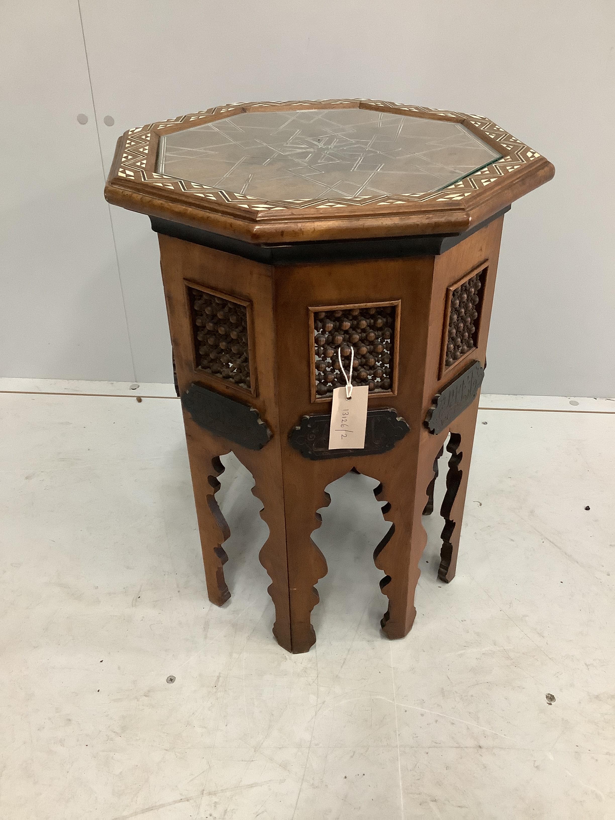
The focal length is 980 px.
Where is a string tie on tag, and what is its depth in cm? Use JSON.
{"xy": [344, 371], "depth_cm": 98.6}
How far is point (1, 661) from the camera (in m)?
1.198
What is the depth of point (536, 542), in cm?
137.2
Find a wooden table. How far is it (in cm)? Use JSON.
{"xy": [318, 297], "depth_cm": 94.3}
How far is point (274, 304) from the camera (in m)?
0.941
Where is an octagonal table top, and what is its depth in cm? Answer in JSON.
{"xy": [321, 169], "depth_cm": 102.5}
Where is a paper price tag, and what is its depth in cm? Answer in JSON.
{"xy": [348, 419], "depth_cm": 100.3}
